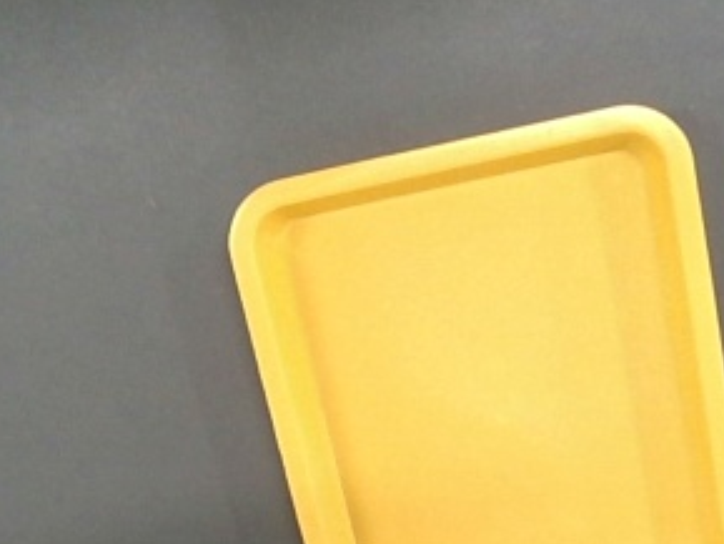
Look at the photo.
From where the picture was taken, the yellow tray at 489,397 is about 58.9 cm away.
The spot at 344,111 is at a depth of 58.7 cm.
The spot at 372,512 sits 60.5 cm from the camera.
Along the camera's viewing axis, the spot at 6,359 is 62.9 cm out.
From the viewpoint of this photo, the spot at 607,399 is 58.1 cm away.
